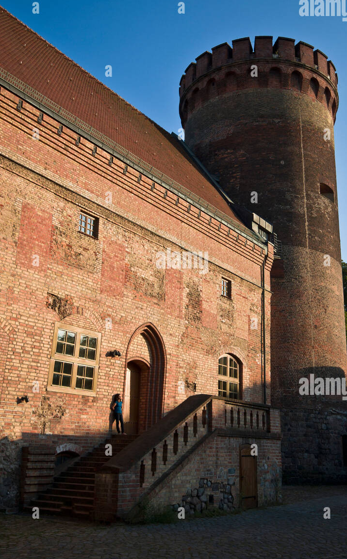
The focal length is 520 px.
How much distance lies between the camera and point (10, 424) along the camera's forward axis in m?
10.9

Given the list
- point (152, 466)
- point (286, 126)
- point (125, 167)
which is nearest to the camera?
point (152, 466)

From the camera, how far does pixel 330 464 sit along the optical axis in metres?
22.4

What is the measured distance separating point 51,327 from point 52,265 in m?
1.49

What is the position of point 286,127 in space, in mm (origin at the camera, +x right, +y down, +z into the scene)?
(5609, -7508, 25630)

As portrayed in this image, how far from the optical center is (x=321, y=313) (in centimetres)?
2363

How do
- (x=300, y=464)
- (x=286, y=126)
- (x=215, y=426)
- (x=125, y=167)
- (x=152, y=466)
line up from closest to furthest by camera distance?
(x=152, y=466) < (x=215, y=426) < (x=125, y=167) < (x=300, y=464) < (x=286, y=126)

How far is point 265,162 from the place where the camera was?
25009 millimetres

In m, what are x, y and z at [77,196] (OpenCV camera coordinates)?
(-2.49, -2.16, 13.54)

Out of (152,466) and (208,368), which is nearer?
(152,466)

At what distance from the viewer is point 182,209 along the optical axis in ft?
55.8

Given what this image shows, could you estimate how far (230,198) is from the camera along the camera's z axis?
2483 cm

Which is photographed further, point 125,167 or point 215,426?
point 125,167

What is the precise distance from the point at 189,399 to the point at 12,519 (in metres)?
4.86

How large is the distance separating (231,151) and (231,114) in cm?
214

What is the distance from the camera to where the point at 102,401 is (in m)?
13.1

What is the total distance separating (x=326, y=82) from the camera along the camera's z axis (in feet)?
90.4

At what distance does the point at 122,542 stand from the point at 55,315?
5.97 meters

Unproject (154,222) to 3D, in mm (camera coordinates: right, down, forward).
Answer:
(-592, -1737, 15854)

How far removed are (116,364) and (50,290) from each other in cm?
278

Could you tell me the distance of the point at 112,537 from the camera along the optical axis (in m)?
7.98

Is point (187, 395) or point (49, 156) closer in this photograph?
point (49, 156)

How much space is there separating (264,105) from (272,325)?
36.8ft
